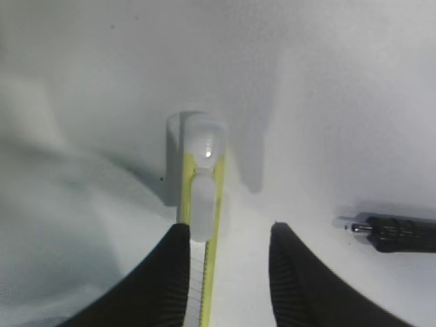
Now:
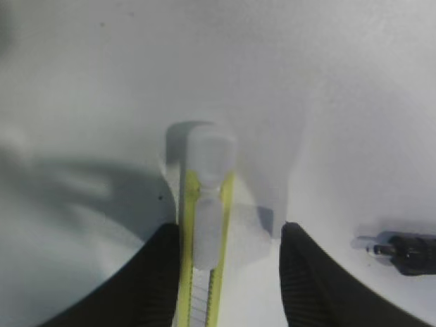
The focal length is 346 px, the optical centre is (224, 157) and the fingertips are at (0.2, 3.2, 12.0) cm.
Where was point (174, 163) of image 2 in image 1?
[173, 148]
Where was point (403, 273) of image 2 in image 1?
[379, 250]
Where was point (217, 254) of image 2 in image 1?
[211, 226]
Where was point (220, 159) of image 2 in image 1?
[213, 144]
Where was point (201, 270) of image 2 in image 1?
[198, 242]
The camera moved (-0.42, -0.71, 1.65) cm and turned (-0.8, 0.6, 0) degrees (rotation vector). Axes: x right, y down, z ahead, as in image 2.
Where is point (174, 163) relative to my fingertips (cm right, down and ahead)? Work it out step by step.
In image 1: (173, 148)
Lens distortion: small
Corrected for the turn = (173, 148) rotated by (0.8, -0.6, 0) degrees = (169, 143)
Parallax in y = 143 - 163 = -20 px
Pixels from centre = 143 - 157 = -14 px
Depth = (focal length * move down - pixels from centre * move ahead) / parallax = (346 * (-0.71) - (-14) * 1.65) / (-20) = (-245.66 - (-23.1)) / (-20) = -222.56 / (-20) = 11.1 cm
Right of the camera = (x - centre x) * depth / focal length = (174 - 224) * 11.1 / 346 = -1.6 cm
Down from the camera = (y - centre y) * depth / focal length = (163 - 157) * 11.1 / 346 = 0.2 cm
From the fingertips = (right, down, depth) - fingertips = (-1.6, 0.2, 11.1) - (0.2, 3.2, 12.0) = (-1.8, -3.0, -0.9) cm
Between the fingers? no
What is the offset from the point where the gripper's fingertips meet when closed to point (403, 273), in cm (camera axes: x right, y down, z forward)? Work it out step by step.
In image 1: (379, 250)
Lens distortion: small
Corrected for the turn = (379, 250) rotated by (0.8, -0.6, 0) degrees = (374, 244)
Parallax in x = 374 - 403 = -29 px
Pixels from centre = 374 - 224 = 150 px
Depth = (focal length * move right - pixels from centre * move ahead) / parallax = (346 * (-0.42) - 150 * 1.65) / (-29) = (-145.32 - 247.5) / (-29) = -392.82 / (-29) = 13.5 cm
Right of the camera = (x - centre x) * depth / focal length = (403 - 224) * 13.5 / 346 = 7.0 cm
Down from the camera = (y - centre y) * depth / focal length = (273 - 157) * 13.5 / 346 = 4.5 cm
From the fingertips = (right, down, depth) - fingertips = (7.0, 4.5, 13.5) - (0.2, 3.2, 12.0) = (6.8, 1.3, 1.5) cm
Between the fingers? no
